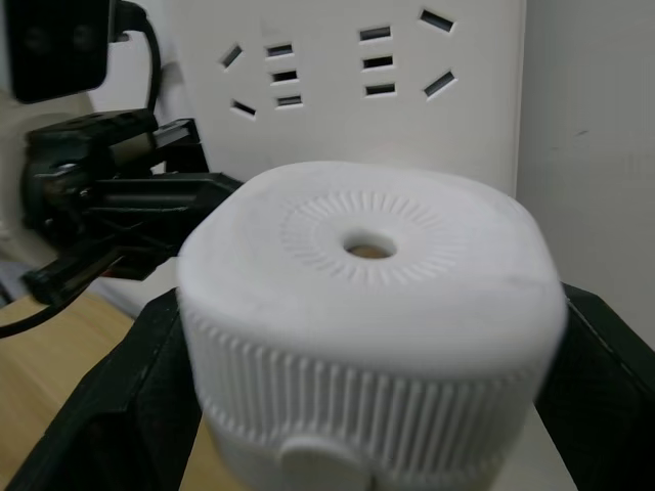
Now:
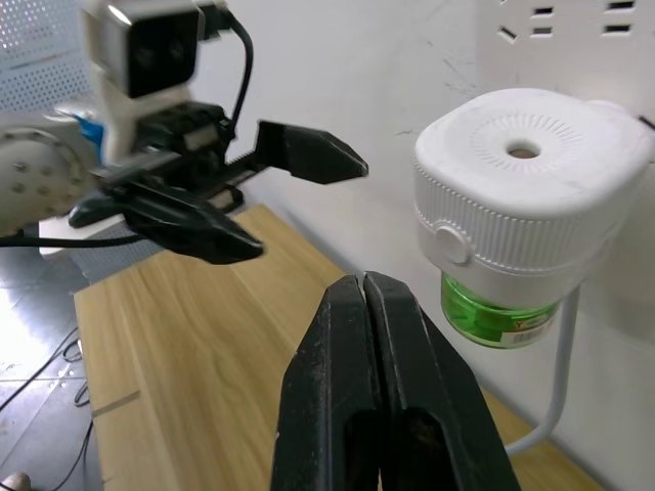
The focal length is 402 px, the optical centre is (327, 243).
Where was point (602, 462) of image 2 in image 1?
out of view
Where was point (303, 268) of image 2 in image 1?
hidden
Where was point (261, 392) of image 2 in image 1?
out of view
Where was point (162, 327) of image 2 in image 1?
out of view
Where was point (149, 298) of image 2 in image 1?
out of view
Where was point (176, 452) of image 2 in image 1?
out of view
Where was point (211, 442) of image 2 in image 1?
out of view
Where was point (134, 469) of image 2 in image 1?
out of view
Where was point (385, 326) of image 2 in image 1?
on the gripper
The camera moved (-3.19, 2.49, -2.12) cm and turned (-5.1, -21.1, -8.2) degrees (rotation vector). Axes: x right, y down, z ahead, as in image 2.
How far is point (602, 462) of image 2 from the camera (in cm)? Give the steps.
Match in image 1: out of view, so can't triangulate
Depth by eye ~ 25.2 cm
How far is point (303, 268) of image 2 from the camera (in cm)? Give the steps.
Match in image 1: hidden, so can't triangulate
Depth by eye ~ 48.9 cm
